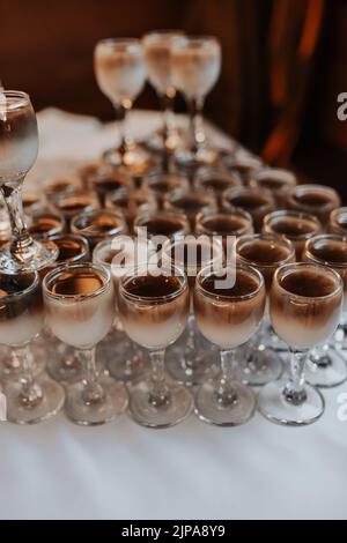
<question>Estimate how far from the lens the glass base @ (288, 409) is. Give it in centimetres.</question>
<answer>61.6</answer>
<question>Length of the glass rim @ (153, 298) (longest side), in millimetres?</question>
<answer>46</answer>
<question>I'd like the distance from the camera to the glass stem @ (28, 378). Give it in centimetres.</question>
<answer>64.3</answer>
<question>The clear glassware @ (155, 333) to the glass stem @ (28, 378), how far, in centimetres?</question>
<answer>11.2</answer>
